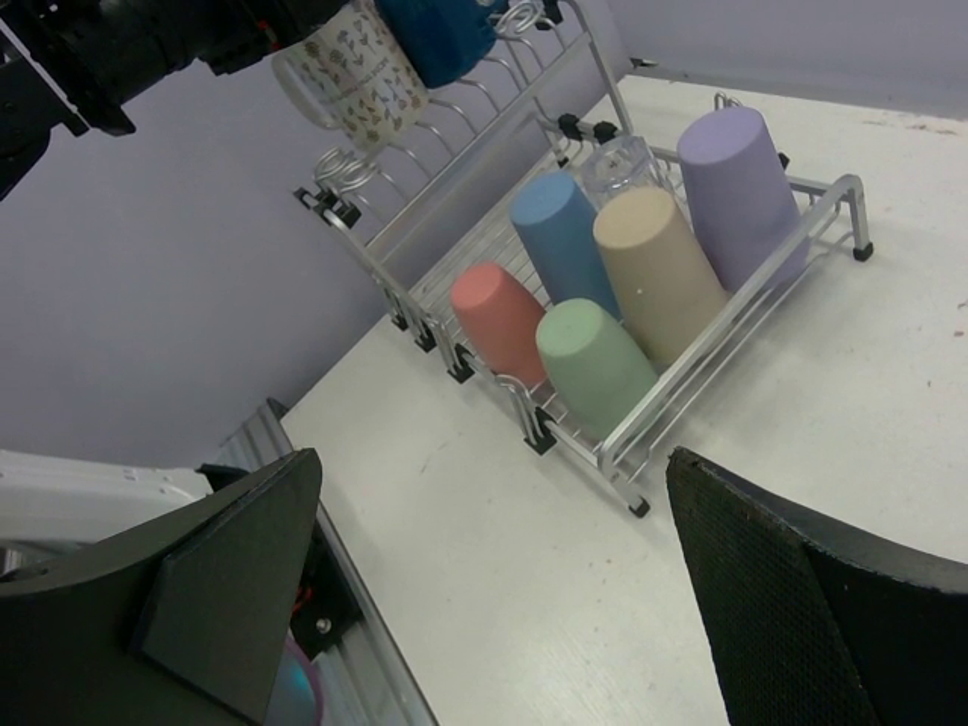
If the right side of the image is trimmed away right up to the gripper, is the white flower-printed mug removed?
=> No.
If the gripper's lateral error is its position minus the white flower-printed mug's, with leftward positive in the camera view, is that error positive or negative?
=> Negative.
